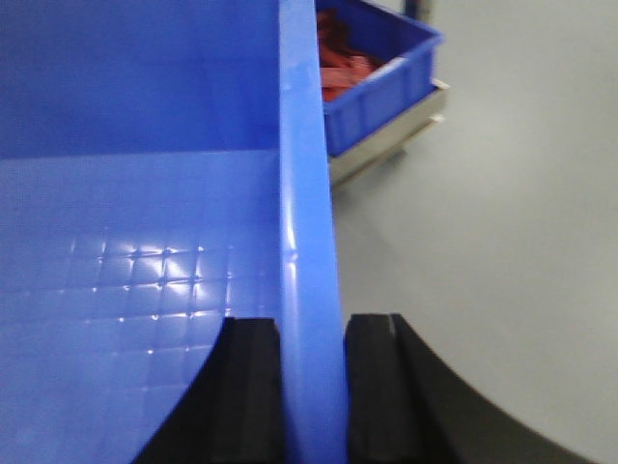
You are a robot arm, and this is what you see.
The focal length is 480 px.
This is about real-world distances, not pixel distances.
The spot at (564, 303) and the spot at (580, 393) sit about 0.274 metres from each other.
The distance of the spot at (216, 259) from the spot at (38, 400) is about 0.124 metres.
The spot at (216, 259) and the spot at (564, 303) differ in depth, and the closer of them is the spot at (216, 259).
